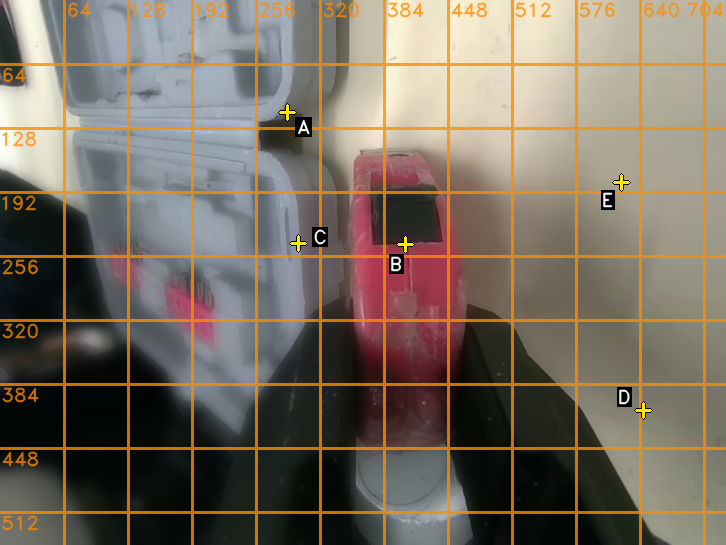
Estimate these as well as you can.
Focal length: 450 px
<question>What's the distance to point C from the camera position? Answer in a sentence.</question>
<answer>It's roughly 0.123 m from the lens.</answer>
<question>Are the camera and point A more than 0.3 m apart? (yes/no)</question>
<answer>no</answer>
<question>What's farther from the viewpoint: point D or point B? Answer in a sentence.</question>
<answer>Point D is the more distant one.</answer>
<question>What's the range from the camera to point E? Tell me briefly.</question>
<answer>0.086 m.</answer>
